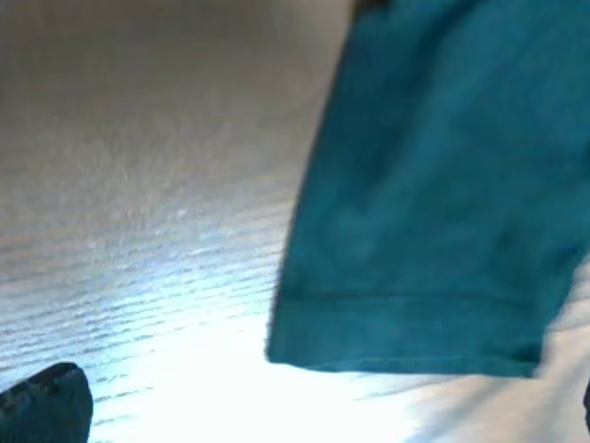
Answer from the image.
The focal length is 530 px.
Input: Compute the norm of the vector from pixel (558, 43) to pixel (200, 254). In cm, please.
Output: 18.0 cm
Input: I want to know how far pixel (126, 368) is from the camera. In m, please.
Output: Close to 0.186 m.
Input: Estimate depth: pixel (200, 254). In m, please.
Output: 0.190 m, roughly.
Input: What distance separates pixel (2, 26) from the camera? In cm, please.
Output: Pixel (2, 26) sits about 16.6 cm away.
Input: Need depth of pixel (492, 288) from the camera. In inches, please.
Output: About 9.0 in from the camera.
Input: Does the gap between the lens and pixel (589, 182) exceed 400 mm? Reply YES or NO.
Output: NO
